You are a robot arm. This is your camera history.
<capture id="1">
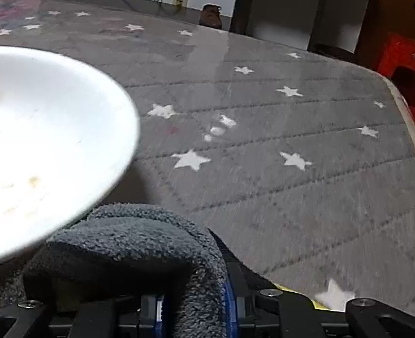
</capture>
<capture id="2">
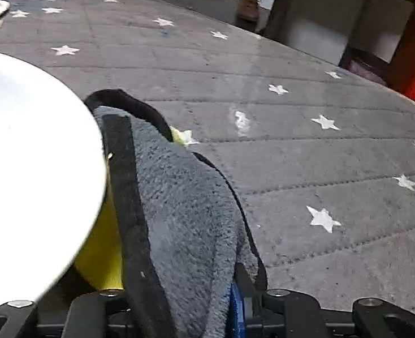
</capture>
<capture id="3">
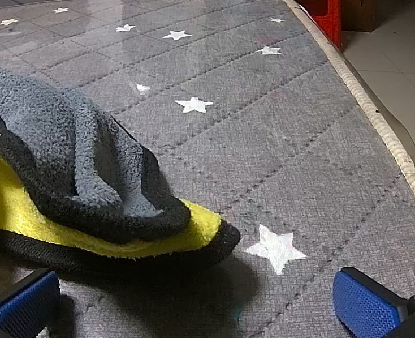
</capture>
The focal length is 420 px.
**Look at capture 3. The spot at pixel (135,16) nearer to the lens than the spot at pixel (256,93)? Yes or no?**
No.

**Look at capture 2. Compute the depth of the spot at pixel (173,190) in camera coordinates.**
13.4 cm.

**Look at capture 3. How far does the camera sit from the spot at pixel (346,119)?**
25.8 cm.

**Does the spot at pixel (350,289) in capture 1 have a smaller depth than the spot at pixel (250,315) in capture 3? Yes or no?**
No.

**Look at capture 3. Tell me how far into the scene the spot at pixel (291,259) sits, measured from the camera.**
16.9 cm.

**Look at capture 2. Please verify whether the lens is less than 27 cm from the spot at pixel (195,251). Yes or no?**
Yes.

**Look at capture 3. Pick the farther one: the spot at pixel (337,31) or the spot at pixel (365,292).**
The spot at pixel (337,31).

